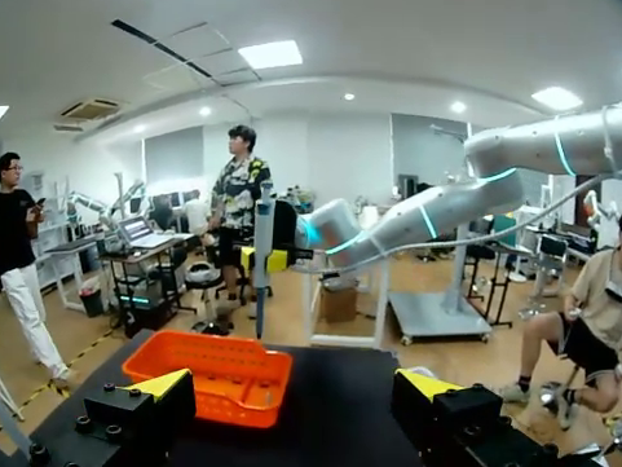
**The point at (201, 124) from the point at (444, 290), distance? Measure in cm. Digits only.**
519.7

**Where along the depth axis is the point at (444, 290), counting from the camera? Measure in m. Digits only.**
2.875

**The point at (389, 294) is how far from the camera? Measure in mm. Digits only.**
2506

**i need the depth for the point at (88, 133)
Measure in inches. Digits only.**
138.5

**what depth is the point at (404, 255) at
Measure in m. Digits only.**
4.336

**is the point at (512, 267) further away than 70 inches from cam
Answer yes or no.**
Yes.

